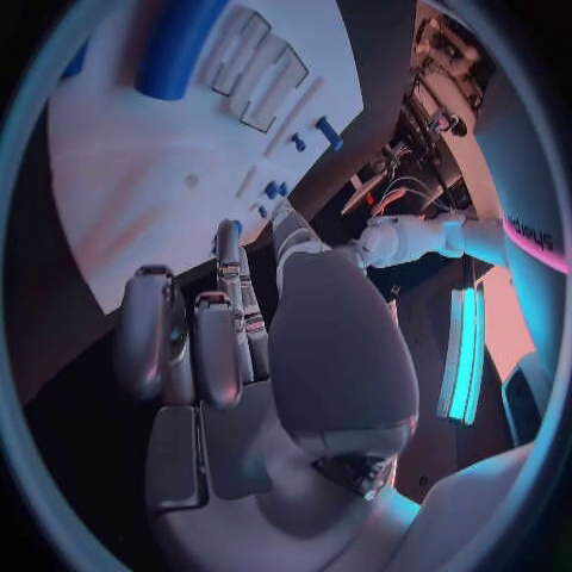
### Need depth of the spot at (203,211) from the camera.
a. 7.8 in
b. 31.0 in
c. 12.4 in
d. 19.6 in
a

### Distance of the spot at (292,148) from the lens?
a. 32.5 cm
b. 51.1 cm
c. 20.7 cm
c

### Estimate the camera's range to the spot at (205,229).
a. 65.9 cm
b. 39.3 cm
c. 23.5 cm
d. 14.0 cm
c

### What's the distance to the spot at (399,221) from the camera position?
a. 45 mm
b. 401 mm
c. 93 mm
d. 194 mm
b

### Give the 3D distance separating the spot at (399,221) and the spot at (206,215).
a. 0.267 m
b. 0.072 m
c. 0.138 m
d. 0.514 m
d

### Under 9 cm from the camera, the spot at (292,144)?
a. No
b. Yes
a

